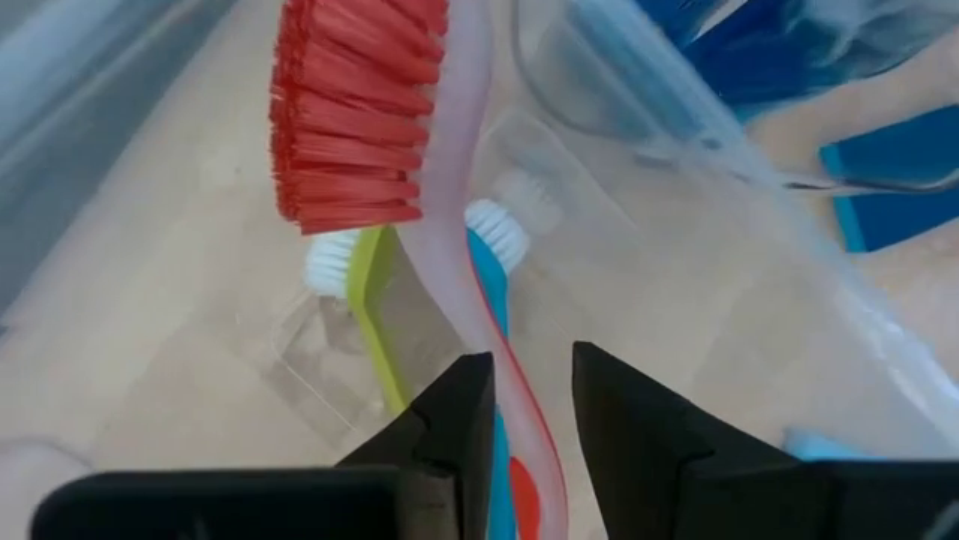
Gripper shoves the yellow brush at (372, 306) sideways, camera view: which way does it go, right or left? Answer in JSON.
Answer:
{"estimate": "left"}
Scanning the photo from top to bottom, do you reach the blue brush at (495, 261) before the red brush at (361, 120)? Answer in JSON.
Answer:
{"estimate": "no"}
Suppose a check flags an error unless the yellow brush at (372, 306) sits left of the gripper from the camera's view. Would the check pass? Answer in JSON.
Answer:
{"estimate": "yes"}
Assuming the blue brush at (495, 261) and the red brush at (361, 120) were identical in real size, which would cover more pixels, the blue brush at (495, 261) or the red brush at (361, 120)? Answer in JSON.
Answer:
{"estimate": "the red brush"}
